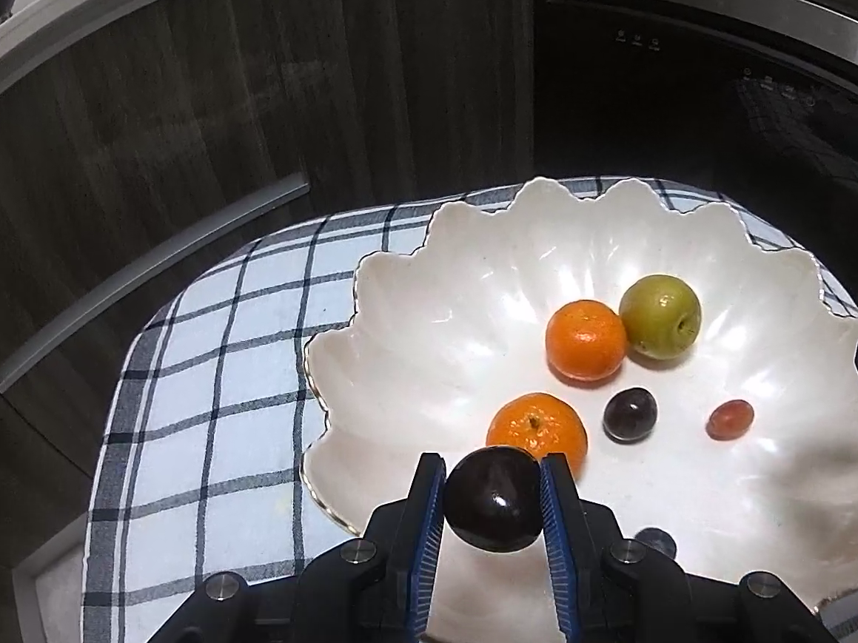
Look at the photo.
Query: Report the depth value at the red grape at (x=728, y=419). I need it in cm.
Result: 21.1 cm
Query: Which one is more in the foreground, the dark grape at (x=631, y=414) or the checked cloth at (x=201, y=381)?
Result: the dark grape
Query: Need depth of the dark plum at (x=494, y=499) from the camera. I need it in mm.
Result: 104 mm
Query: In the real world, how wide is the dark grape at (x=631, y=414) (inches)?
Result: 1.1 in
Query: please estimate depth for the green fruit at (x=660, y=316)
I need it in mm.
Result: 229 mm
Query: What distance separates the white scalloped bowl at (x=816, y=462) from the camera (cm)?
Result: 18.4 cm
